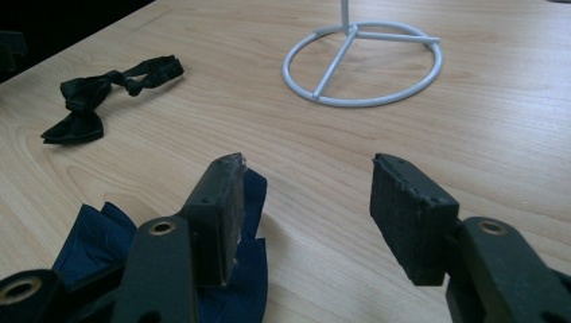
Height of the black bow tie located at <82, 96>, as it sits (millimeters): 30
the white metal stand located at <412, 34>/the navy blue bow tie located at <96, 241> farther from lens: white metal stand
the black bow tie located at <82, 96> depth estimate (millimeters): 265
